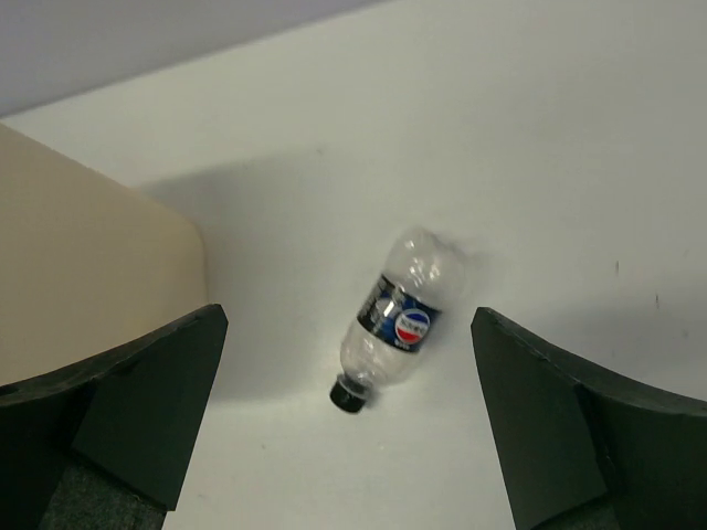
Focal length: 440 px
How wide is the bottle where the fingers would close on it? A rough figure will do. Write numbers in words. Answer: fifty-two millimetres
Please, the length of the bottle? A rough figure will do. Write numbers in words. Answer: one hundred fifty-three millimetres
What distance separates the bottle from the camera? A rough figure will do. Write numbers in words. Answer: three hundred thirteen millimetres
